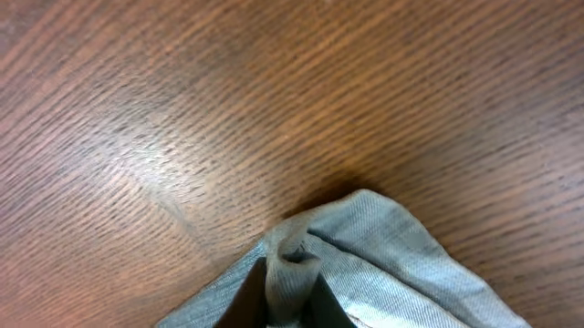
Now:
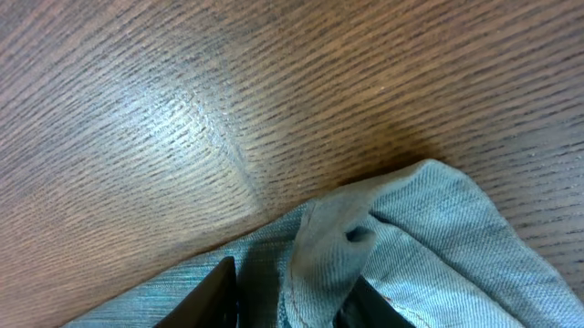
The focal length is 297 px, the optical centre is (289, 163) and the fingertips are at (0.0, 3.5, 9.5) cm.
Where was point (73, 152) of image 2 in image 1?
[19, 225]
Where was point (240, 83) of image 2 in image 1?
[166, 145]
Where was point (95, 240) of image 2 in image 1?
[52, 308]
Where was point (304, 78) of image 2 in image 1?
[219, 136]
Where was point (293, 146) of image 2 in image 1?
[222, 194]
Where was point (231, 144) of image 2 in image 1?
[167, 199]
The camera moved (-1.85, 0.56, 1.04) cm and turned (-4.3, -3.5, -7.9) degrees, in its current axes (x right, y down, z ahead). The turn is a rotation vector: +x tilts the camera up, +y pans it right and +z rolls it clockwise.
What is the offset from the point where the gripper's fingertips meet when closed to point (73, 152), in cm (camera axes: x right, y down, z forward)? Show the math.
Same point in image 1: (19, 225)
Lens distortion: small
Corrected for the turn = (19, 225) rotated by (4.3, 3.5, 7.9) degrees = (48, 165)
Disparity in x = 48 - 73 = -25 px
Pixels from centre = 48 - 289 = -241 px
Depth = (focal length × move right - pixels from centre × move ahead) / disparity = (297 × (-1.85) - (-241) × 1.04) / (-25) = (-549.45 - (-250.64)) / (-25) = -298.81 / (-25) = 12.0 cm
Right of the camera ≈ -8.9 cm
Down from the camera ≈ -0.4 cm
Offset = (right, down, depth) - fingertips = (-8.9, -0.4, 12.0) - (0.0, 3.5, 9.5) = (-8.9, -3.9, 2.5) cm
Would closing now pinch that exact spot? no
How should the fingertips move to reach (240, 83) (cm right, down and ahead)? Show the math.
Same point in image 1: (166, 145)
Lens distortion: small
Corrected for the turn = (166, 145) rotated by (4.3, 3.5, 7.9) degrees = (191, 108)
Disparity in x = 191 - 240 = -49 px
Pixels from centre = 191 - 289 = -98 px
Depth = (focal length × move right - pixels from centre × move ahead) / disparity = (297 × (-1.85) - (-98) × 1.04) / (-49) = (-549.45 - (-101.92)) / (-49) = -447.53 / (-49) = 9.1 cm
Right of the camera = (x - centre x) × depth / focal length = (240 - 289) × 9.1 / 297 = -1.5 cm
Down from the camera = (y - centre y) × depth / focal length = (83 - 163) × 9.1 / 297 = -2.5 cm
Offset = (right, down, depth) - fingertips = (-1.5, -2.5, 9.1) - (0.0, 3.5, 9.5) = (-1.5, -6.0, -0.4) cm
Would closing now pinch that exact spot? no
